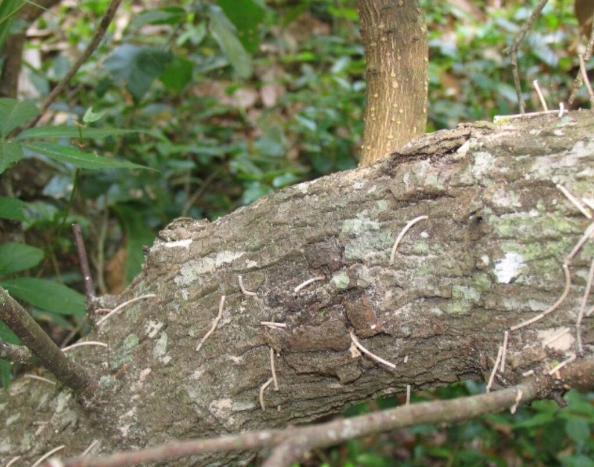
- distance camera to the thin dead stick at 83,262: 44 cm
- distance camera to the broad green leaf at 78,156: 41 cm
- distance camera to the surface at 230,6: 58 cm
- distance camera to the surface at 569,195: 35 cm
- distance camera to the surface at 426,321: 37 cm
